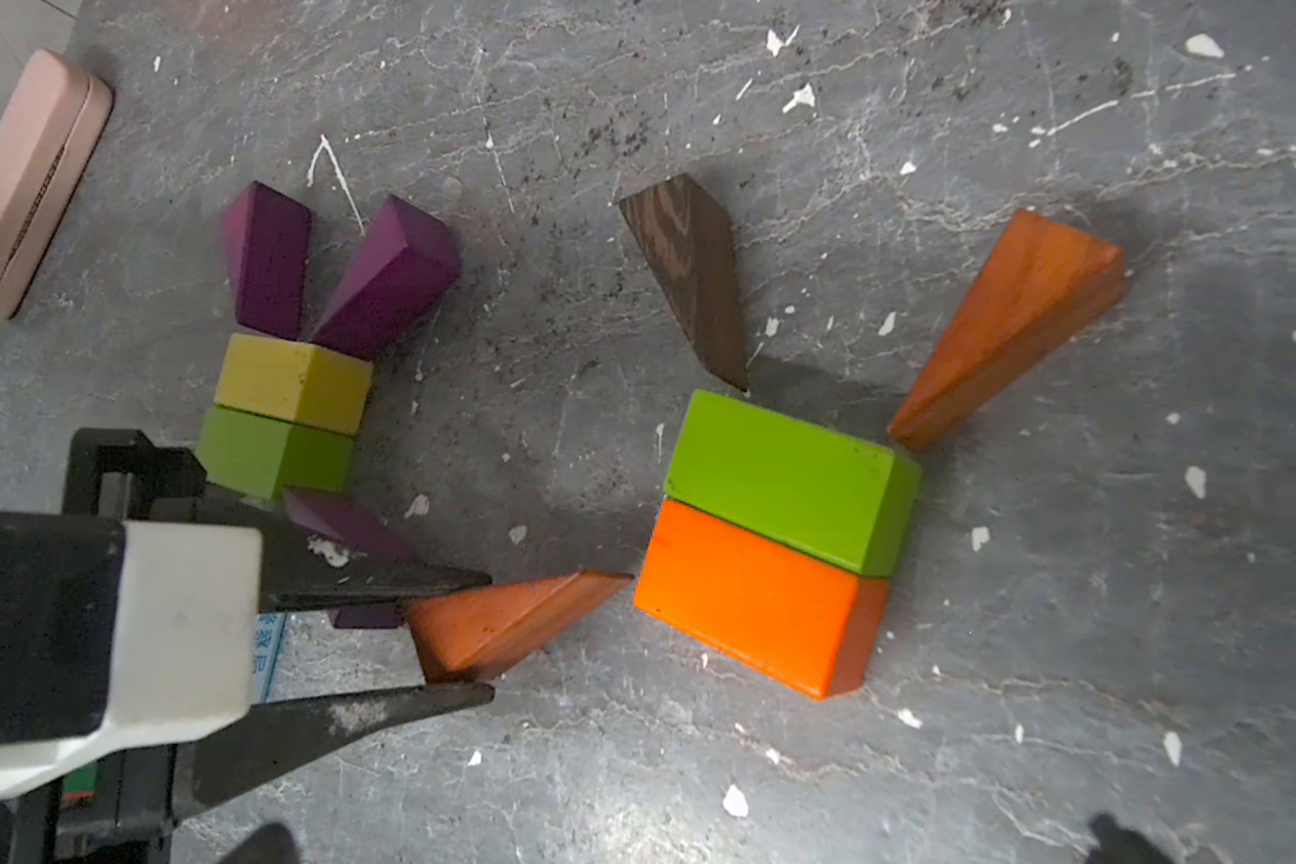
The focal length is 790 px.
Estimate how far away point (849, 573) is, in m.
0.19
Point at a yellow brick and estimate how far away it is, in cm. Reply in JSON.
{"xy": [294, 379], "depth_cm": 30.9}
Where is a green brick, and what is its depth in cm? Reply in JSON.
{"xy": [272, 449], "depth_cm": 30.8}
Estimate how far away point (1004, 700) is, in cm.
19.5
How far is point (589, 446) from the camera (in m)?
0.27
